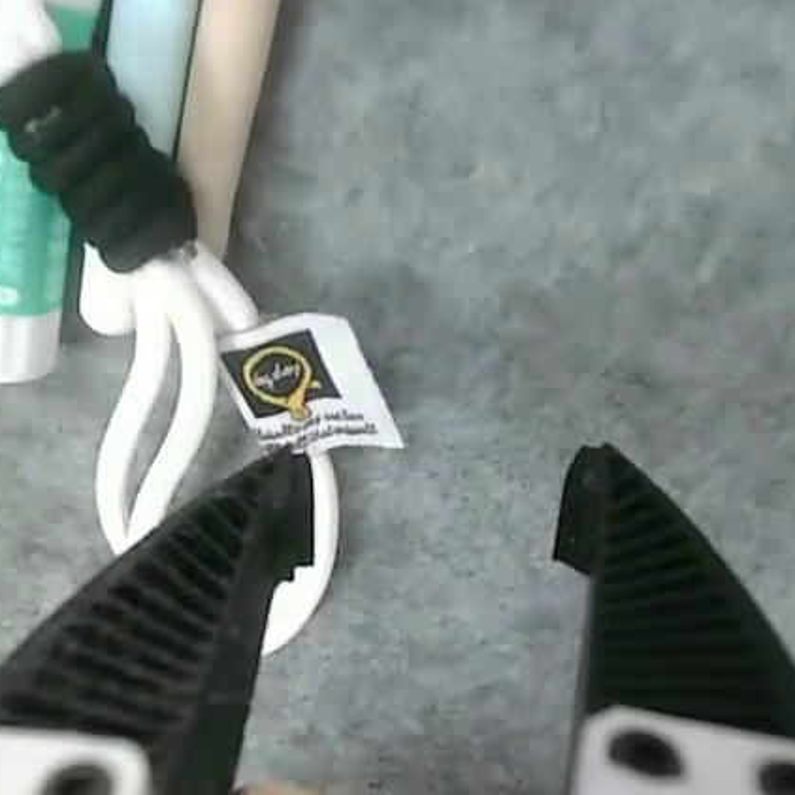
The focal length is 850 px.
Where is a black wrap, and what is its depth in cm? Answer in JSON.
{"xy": [93, 155], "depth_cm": 11.6}
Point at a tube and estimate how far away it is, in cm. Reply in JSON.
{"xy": [4, 242], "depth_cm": 13.3}
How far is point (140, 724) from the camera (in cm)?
8.1
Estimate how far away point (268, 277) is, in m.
0.145
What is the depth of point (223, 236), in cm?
13.6
